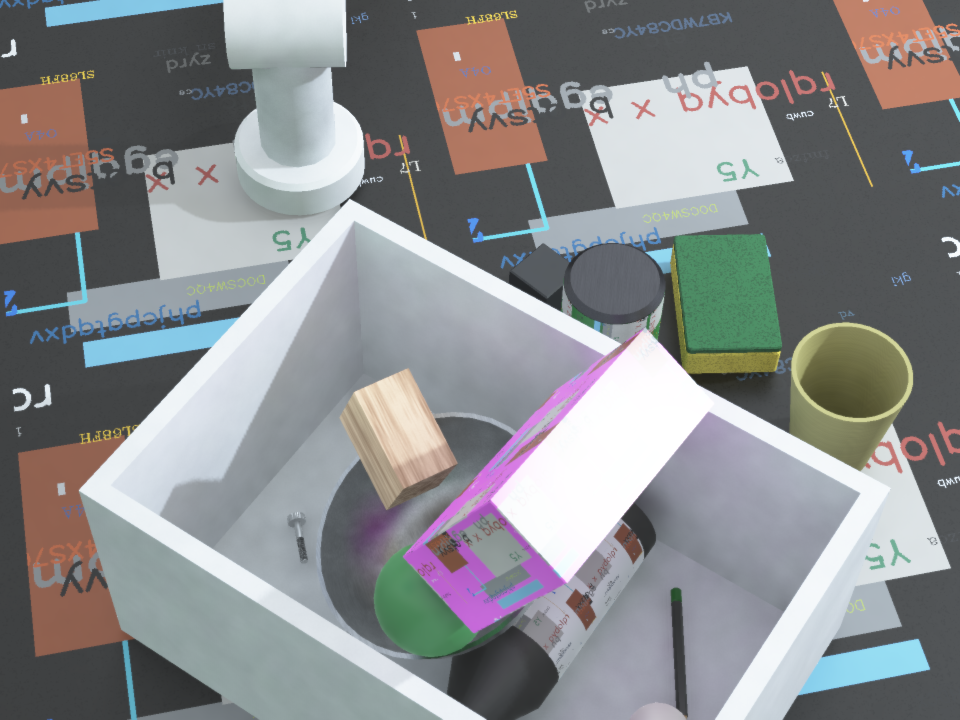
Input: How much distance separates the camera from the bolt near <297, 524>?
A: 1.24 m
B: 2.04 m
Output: A: 1.24 m
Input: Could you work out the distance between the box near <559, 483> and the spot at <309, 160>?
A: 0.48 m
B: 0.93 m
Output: A: 0.48 m
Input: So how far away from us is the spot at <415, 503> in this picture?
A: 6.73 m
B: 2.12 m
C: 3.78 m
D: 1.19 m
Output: D: 1.19 m
